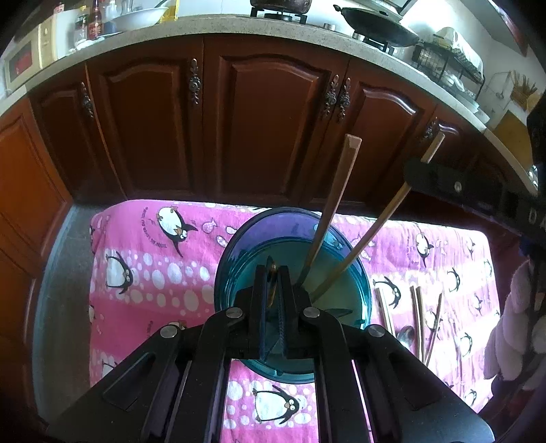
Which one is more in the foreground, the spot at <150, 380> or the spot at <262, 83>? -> The spot at <150, 380>, by the look of it.
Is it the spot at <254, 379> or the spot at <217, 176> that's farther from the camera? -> Looks like the spot at <217, 176>.
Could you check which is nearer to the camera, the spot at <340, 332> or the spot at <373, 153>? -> The spot at <340, 332> is closer.
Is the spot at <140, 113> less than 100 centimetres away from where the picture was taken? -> yes
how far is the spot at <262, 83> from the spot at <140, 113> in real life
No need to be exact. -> Straight line: 39 centimetres.
